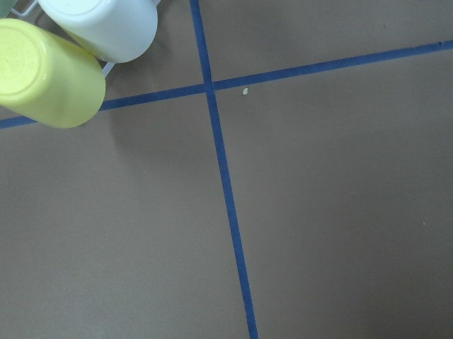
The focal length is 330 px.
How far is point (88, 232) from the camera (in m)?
0.382
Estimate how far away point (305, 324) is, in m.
0.390
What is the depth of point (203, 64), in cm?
37.1
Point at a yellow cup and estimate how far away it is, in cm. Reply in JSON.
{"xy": [52, 81], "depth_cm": 22.3}
